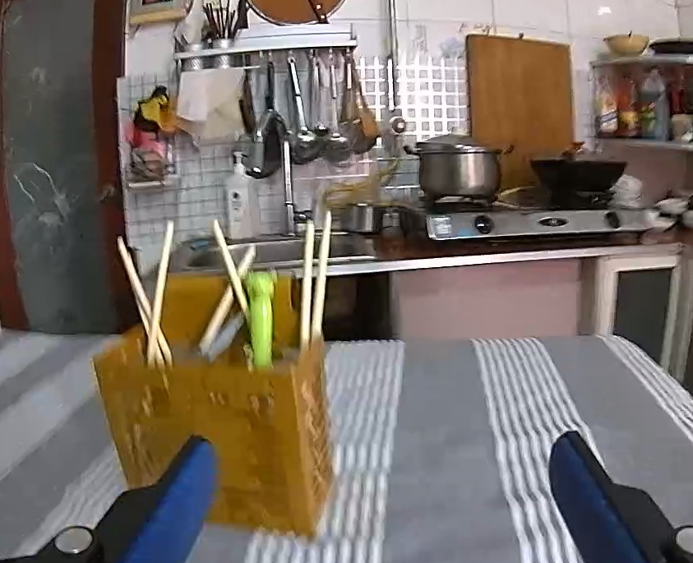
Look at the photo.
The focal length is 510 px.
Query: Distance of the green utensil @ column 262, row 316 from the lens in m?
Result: 0.34 metres
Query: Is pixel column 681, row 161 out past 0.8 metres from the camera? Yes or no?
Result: Yes
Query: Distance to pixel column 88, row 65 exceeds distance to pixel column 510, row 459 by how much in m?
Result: 1.11 metres
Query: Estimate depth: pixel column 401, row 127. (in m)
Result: 1.59 metres
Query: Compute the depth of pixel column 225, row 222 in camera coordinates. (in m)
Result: 1.65 metres
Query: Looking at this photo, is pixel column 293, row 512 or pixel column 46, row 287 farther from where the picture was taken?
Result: Pixel column 46, row 287
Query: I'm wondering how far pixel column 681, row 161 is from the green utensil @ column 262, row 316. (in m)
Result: 2.13 metres
